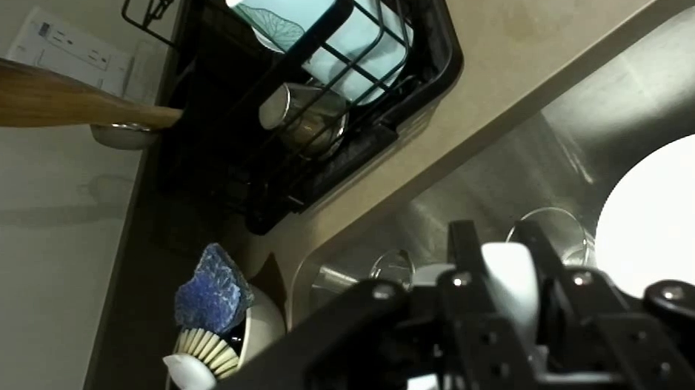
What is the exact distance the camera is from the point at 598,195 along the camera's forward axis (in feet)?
1.468

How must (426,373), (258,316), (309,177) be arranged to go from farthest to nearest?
(309,177)
(258,316)
(426,373)

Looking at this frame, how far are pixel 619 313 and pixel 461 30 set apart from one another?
0.381 metres

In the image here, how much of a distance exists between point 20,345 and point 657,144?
21.47 inches

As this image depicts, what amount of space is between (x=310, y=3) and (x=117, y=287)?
0.338 m

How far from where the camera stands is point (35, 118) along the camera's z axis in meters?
0.438

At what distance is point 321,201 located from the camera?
0.511 metres

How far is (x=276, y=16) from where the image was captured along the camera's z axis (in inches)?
16.19

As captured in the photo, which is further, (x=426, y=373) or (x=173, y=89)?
(x=173, y=89)

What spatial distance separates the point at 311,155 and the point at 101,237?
23.3 centimetres

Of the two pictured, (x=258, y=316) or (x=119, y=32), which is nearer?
(x=258, y=316)

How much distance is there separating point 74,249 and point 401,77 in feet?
1.161

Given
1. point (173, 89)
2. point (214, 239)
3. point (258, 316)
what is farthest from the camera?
point (214, 239)

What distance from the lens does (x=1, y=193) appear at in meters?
0.524

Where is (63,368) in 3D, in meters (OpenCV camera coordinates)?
(-0.244, 0.151, 0.492)

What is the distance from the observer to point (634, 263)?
1.199 feet

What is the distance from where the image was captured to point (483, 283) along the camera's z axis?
122 mm

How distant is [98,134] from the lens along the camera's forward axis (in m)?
0.504

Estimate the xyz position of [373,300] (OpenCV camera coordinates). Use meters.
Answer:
(0.006, 0.023, 0.119)

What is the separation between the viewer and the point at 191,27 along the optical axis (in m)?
0.639

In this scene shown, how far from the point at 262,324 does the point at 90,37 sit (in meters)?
0.438

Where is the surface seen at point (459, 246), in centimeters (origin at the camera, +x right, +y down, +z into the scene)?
(3.0, 1.4, 14.4)

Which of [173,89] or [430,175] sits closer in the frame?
[430,175]
